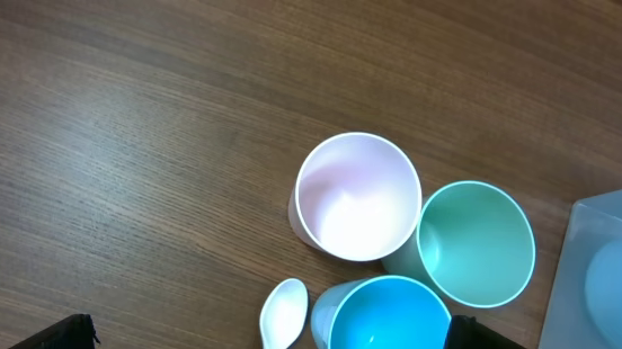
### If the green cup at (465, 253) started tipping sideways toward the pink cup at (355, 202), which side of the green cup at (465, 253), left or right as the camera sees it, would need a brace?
left

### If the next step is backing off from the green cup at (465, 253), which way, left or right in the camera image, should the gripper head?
left

